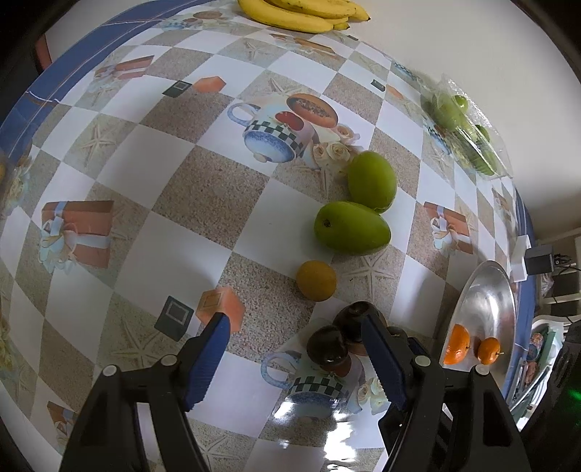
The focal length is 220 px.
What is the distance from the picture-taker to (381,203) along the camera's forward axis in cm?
15.1

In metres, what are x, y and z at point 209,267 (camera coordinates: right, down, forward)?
(-0.055, 0.008, 0.137)

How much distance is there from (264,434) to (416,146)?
1.071 ft

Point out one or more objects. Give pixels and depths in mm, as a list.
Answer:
- small yellow-brown fruit [316, 280]: 134 mm
- plum [327, 348]: 131 mm

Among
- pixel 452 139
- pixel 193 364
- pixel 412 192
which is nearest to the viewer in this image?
pixel 193 364

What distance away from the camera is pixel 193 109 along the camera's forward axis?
0.490ft

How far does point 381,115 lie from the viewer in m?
0.21

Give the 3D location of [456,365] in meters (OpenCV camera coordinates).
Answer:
(0.193, 0.130, 0.189)

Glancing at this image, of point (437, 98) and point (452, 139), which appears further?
point (452, 139)

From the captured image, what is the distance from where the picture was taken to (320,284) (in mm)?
134

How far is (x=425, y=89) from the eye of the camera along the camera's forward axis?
0.893 feet

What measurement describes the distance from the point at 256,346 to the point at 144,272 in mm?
90

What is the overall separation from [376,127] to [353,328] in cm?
20.4

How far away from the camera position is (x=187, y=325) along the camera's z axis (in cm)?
12.7

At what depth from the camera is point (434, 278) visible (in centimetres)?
19.2

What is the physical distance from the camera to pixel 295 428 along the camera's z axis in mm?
133

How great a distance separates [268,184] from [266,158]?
23 mm

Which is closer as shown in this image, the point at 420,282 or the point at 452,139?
the point at 420,282
